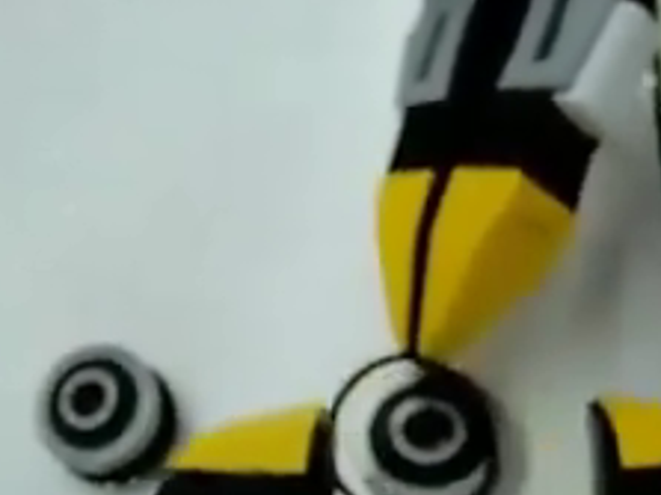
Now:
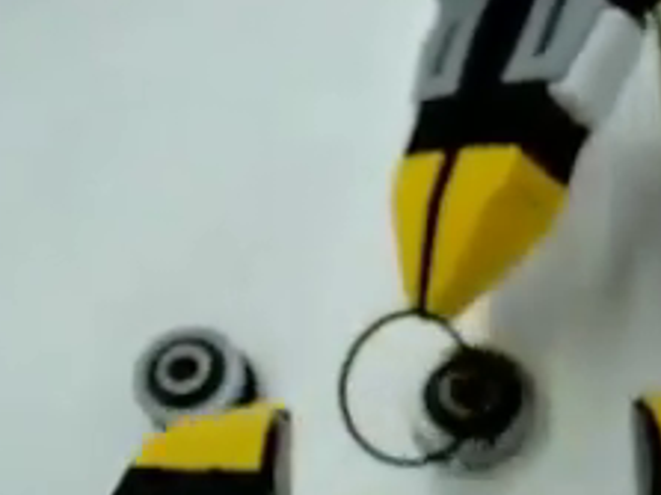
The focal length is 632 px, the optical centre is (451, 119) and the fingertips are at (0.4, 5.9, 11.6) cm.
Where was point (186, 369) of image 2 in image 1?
[92, 398]
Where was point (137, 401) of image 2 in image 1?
[39, 438]
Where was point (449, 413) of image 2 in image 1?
[403, 457]
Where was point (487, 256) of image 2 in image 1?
[486, 293]
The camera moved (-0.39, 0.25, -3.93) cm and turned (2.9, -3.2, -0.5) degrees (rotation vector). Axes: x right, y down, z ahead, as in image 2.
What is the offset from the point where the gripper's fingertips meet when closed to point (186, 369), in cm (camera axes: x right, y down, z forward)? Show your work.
In image 1: (92, 398)
Lens distortion: too large to triangulate
Depth ≈ 19.0 cm
Right of the camera ≈ -9.0 cm
Down from the camera ≈ 8.5 cm
From the fingertips = (right, down, depth) - fingertips = (-9.0, 8.5, 19.0) - (0.4, 5.9, 11.6) = (-9.4, 2.6, 7.4) cm
Would the fingertips close on that exact spot? no
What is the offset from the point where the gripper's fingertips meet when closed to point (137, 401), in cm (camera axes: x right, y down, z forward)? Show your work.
In image 1: (39, 438)
Lens distortion: too large to triangulate
Depth ≈ 18.0 cm
Right of the camera ≈ -10.7 cm
Down from the camera ≈ 9.6 cm
From the fingertips = (right, down, depth) - fingertips = (-10.7, 9.6, 18.0) - (0.4, 5.9, 11.6) = (-11.1, 3.7, 6.4) cm
Would the fingertips close on that exact spot? no
